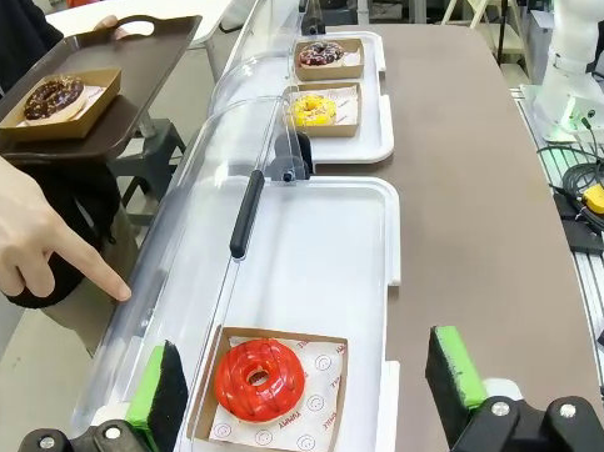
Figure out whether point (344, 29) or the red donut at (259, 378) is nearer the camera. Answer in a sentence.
Checking the red donut at (259, 378) against point (344, 29), the one with less depth is the red donut at (259, 378).
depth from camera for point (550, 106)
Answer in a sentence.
Relative to the camera, point (550, 106) sits at a depth of 927 mm.
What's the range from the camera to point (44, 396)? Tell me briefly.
The picture puts point (44, 396) at a depth of 1374 mm.
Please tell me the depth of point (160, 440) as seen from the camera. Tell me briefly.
The range from the camera to point (160, 440) is 100 mm.
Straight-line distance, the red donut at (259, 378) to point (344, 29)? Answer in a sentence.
The real-world distance between the red donut at (259, 378) and point (344, 29) is approximately 889 mm.
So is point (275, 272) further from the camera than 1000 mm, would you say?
no
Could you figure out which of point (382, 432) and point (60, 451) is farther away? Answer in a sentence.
Comparing how far point (382, 432) and point (60, 451) are from the camera, the farther is point (382, 432).
